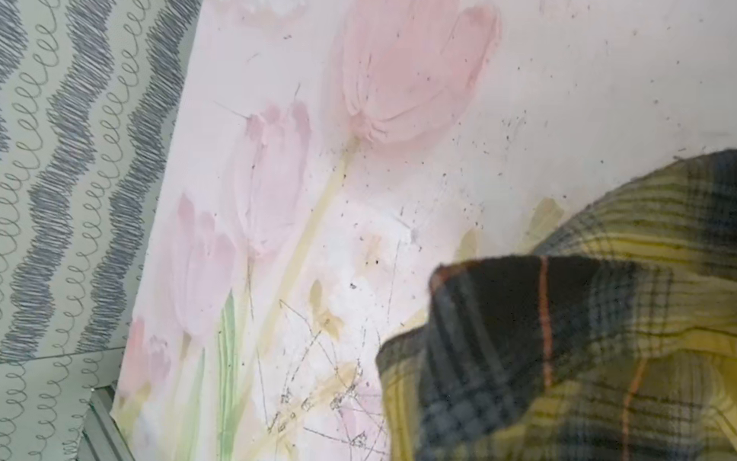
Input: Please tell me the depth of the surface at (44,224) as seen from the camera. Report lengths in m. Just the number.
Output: 0.485
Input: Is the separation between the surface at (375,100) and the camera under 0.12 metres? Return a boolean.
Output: False
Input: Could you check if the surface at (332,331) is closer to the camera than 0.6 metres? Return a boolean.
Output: True
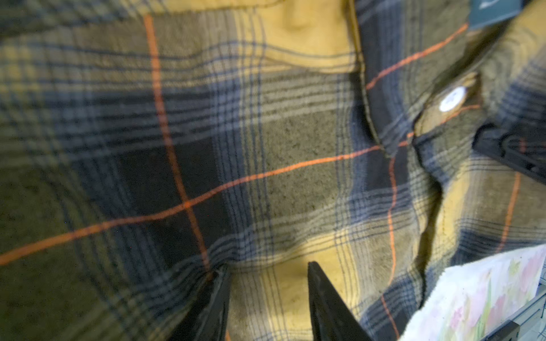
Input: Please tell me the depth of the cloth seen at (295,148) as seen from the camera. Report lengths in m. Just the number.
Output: 0.090
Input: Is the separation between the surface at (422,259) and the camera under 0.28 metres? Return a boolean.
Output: True
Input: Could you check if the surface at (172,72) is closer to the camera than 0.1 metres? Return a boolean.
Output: True
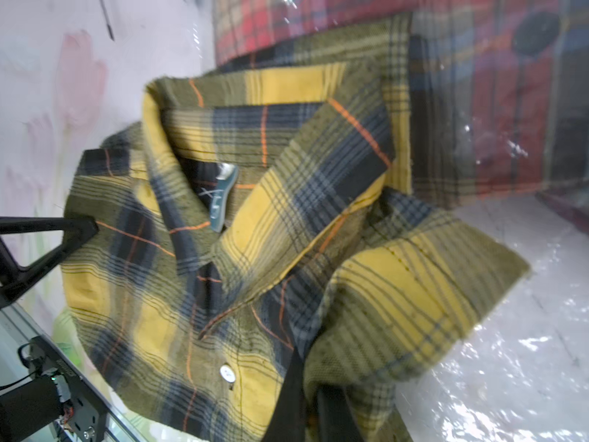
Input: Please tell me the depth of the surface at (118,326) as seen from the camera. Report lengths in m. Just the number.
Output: 0.251
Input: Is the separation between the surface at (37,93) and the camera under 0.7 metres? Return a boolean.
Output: True
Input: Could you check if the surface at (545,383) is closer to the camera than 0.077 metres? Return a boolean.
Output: False
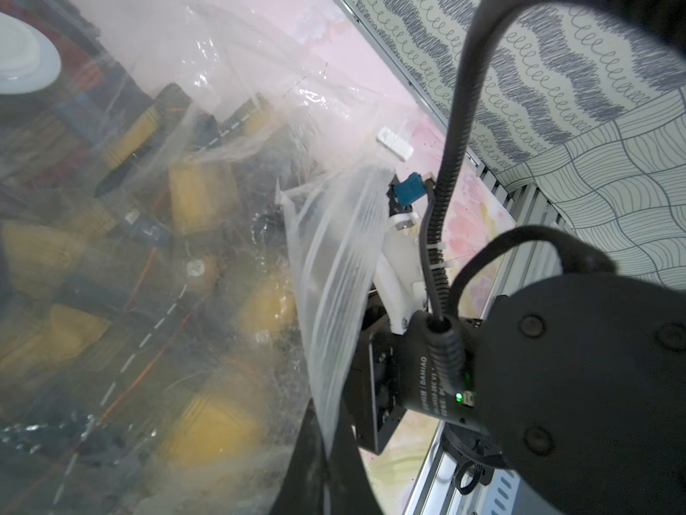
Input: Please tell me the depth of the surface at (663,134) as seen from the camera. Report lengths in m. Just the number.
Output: 0.366
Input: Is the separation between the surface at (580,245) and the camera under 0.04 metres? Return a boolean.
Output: False
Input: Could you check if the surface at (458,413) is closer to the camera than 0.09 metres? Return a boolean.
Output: False
